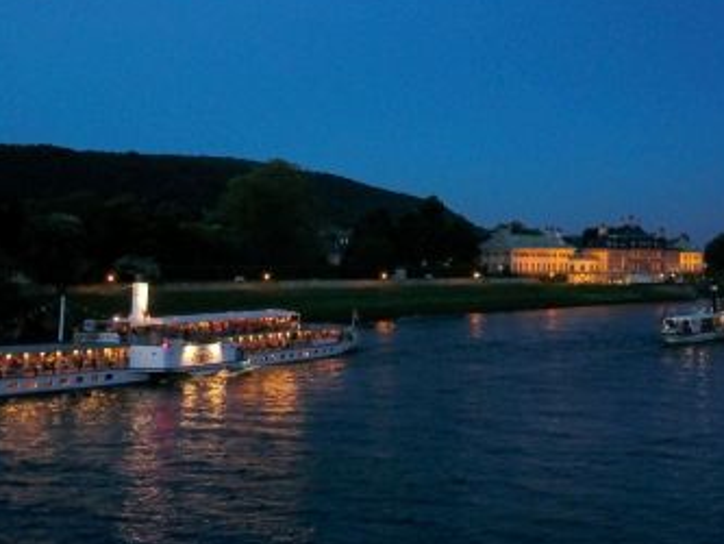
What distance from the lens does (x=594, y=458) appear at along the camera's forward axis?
40044mm

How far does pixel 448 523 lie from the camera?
3066cm

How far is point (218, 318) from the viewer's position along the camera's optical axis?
77.3 metres

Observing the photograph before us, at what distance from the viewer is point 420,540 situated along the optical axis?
1137 inches

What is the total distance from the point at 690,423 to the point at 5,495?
2771 centimetres

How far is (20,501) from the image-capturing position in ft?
107

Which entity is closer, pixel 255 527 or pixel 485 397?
pixel 255 527

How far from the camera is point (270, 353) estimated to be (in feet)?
252

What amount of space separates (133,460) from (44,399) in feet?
61.8

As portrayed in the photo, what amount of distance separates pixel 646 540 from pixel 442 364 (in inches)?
1759

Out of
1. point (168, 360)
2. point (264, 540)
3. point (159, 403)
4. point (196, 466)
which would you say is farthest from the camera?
point (168, 360)

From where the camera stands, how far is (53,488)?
34340 mm

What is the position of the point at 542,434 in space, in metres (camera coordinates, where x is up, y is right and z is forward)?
(-5.99, 6.66, 45.24)

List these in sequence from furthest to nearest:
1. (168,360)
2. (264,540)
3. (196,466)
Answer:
(168,360), (196,466), (264,540)

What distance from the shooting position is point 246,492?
3405 centimetres

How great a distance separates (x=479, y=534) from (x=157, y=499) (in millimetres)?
9124

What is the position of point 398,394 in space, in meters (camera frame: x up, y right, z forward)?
(-5.87, 1.76, 58.28)

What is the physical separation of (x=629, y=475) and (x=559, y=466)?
2251 millimetres

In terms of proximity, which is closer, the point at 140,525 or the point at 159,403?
the point at 140,525

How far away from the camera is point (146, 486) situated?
34832 millimetres

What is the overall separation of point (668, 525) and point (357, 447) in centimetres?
1415

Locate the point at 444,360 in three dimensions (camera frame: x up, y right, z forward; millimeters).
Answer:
(-5534, 5173, 76726)

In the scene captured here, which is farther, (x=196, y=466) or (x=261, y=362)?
(x=261, y=362)
